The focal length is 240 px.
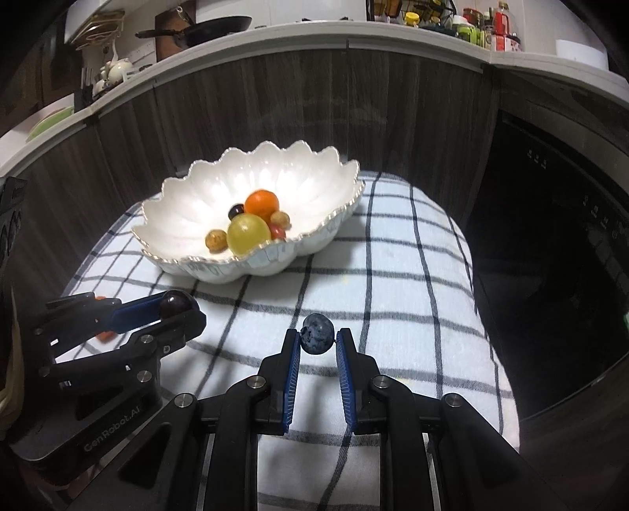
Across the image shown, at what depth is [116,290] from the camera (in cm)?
23.2

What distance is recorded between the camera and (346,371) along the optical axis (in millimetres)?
87

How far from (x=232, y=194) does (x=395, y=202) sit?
0.250 metres

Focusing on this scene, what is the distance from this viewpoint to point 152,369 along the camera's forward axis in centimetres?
8.0

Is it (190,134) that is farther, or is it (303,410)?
(190,134)

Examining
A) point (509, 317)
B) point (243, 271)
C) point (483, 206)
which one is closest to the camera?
point (243, 271)

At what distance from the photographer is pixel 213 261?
6.75 inches

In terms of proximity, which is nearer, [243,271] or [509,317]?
[243,271]

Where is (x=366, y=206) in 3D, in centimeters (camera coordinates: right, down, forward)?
(6.8, -9.1, 32.6)

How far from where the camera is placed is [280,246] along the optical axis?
0.181m

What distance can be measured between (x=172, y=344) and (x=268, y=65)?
647mm

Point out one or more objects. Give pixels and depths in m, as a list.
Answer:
- blueberry (317, 339): 0.114 m
- bowl (177, 220): 0.291 m

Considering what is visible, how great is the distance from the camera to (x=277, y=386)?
7.8 cm

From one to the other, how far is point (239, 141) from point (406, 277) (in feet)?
2.042

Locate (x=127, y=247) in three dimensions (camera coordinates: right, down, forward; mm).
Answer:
(-300, -38, 293)

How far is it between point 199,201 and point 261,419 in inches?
13.65

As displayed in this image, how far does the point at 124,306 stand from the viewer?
0.371 ft

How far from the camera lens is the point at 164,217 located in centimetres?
27.2
